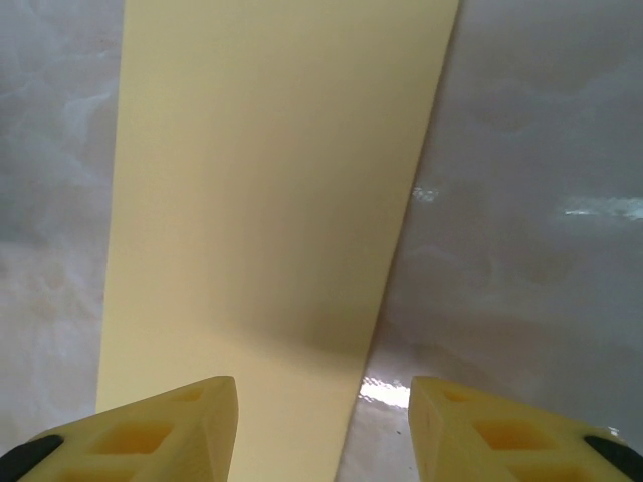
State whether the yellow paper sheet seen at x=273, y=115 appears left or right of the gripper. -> left
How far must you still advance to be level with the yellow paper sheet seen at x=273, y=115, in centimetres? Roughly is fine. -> around 4 cm
